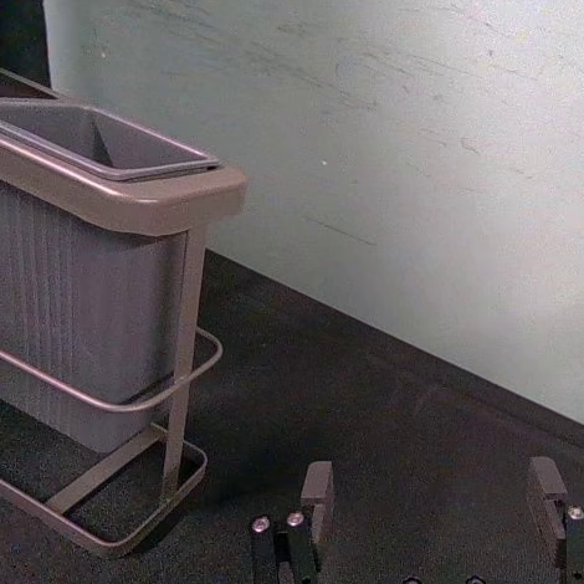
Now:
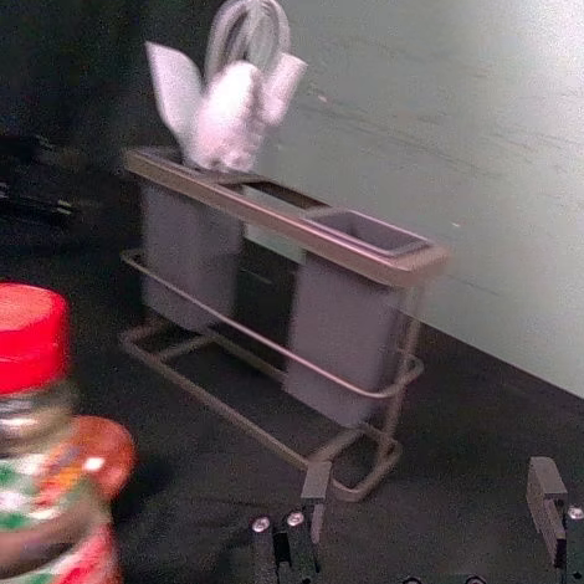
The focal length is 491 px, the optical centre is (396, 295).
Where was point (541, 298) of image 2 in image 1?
[418, 249]
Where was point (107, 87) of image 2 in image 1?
out of view
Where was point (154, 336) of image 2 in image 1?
out of view
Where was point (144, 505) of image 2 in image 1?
out of view
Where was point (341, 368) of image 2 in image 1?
[73, 367]
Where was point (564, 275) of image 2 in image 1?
[444, 222]
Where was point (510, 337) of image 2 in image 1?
[385, 291]
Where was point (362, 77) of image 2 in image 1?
out of view
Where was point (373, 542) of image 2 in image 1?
out of view
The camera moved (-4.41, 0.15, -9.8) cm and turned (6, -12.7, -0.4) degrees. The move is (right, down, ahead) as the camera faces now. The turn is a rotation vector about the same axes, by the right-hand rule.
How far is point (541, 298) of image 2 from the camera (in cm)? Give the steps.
In image 1: (418, 249)
Lens distortion: small
Without the rotation = (418, 249) rotated by (-6, 12.7, 0.4) degrees = (530, 301)
Disparity in x = 530 - 541 = -11 px
Pixels from centre = 530 - 396 = 134 px
Depth = (focal length * move right - pixels from centre * move ahead) / disparity = (491 * (-4.41) - 134 * (-9.8)) / (-11) = (-2165.31 - (-1313.2)) / (-11) = -852.11 / (-11) = 77.5 cm
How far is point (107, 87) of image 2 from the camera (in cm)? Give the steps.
In image 1: out of view, so can't triangulate
Depth by eye ~ 82.4 cm
